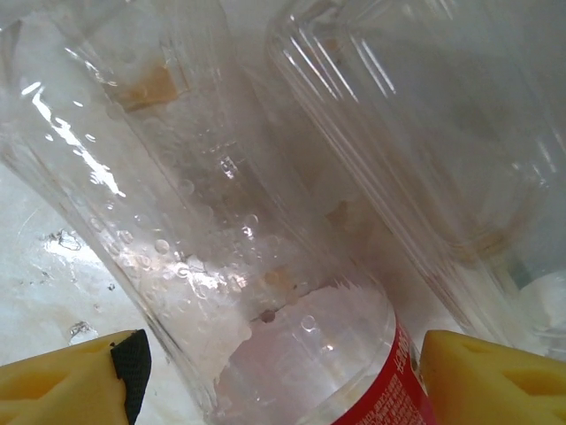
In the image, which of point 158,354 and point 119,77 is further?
point 158,354

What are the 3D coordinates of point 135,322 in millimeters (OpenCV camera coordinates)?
(-59, 42, 138)

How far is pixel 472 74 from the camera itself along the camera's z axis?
0.112 meters

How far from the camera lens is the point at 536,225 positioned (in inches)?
4.95

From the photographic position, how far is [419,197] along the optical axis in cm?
12.3

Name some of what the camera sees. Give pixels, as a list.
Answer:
- red-label bottle (292, 354)

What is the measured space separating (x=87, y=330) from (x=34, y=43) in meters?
0.106

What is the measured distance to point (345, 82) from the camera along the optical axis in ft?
0.371

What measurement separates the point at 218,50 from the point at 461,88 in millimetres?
80

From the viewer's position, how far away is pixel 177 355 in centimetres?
14.2

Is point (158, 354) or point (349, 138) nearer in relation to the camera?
point (349, 138)

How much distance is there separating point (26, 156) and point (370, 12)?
0.411 ft

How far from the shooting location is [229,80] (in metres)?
0.113

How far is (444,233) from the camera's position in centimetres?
12.7

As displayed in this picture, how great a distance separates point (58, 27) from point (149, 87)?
0.033 meters

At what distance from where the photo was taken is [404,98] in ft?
0.375

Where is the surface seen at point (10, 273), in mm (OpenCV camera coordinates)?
(-105, 22, 133)

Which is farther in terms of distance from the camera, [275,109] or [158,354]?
[158,354]
